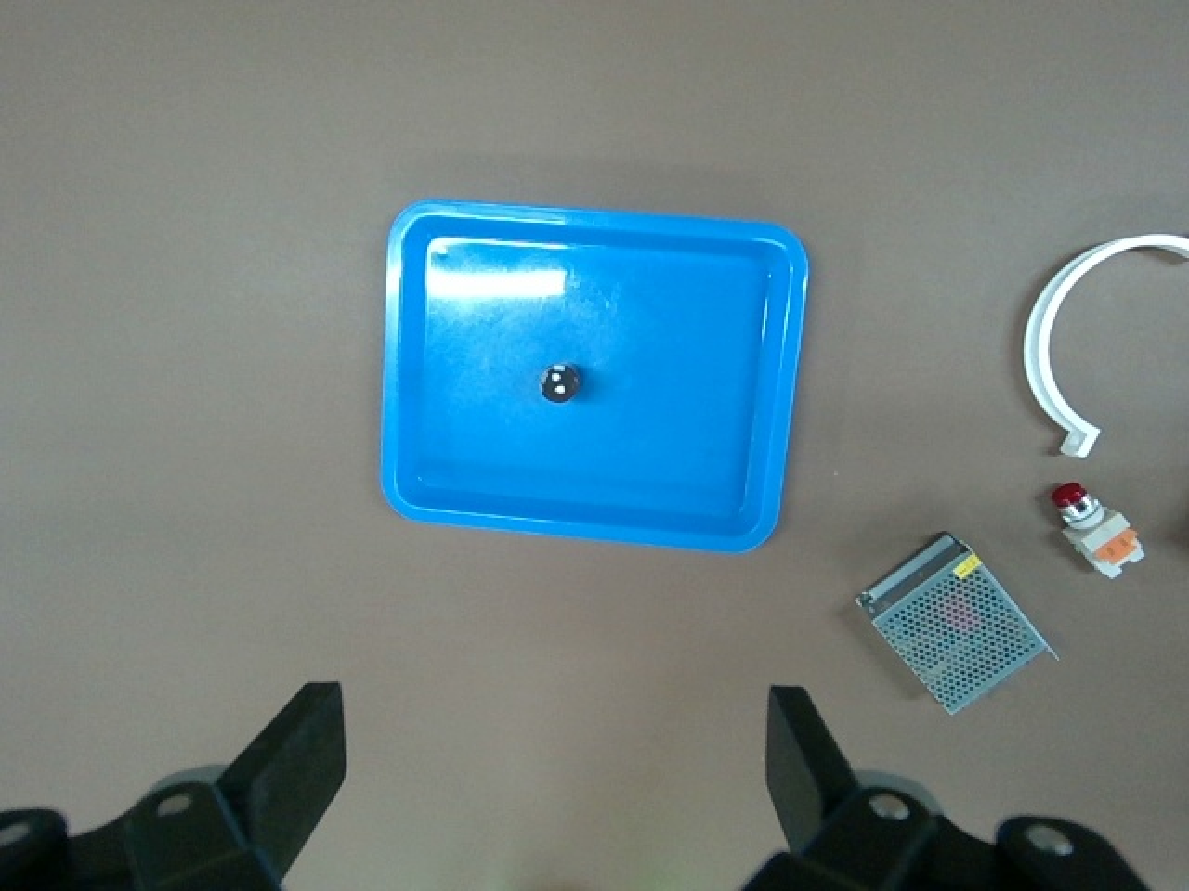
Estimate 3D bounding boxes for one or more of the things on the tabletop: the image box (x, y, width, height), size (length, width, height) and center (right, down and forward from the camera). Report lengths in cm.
- metal power supply: [856, 533, 199, 182], [12.6, 10.0, 3.9], [29.9, 14.8, 60.3] cm
- blue plastic tray: [381, 202, 427, 349], [33.3, 26.3, 3.1], [-0.6, -5.6, 59.9] cm

